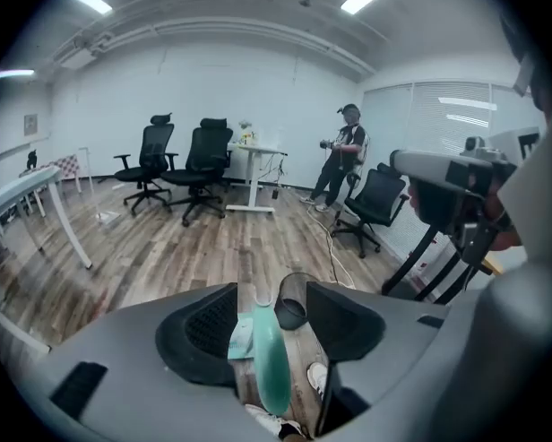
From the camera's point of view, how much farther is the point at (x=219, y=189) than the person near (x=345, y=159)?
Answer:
40 cm
